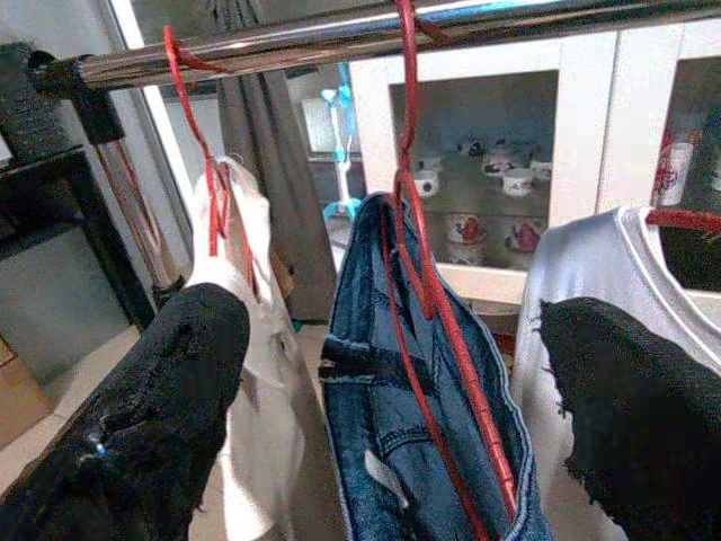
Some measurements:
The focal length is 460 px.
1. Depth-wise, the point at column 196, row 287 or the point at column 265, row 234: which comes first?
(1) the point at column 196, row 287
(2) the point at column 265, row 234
(1)
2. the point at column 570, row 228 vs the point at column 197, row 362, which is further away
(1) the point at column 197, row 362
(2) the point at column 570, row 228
(2)
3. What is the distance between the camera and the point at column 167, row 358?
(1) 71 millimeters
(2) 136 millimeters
(1)
